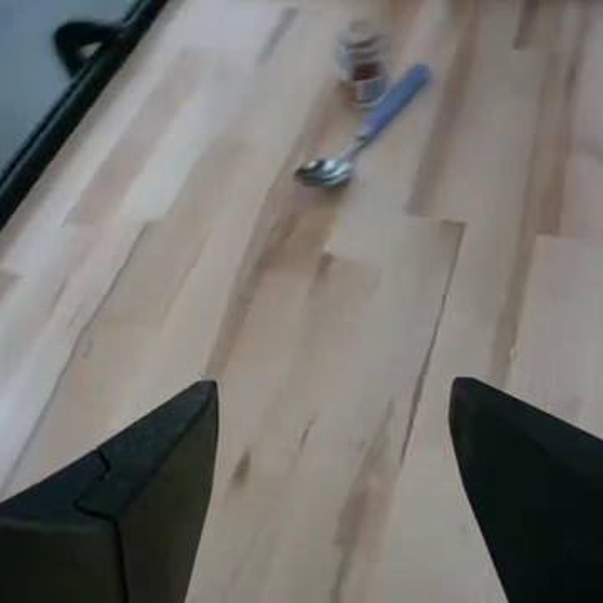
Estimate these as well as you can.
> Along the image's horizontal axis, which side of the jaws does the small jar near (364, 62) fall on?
Right
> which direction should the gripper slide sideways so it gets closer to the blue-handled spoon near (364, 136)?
Right
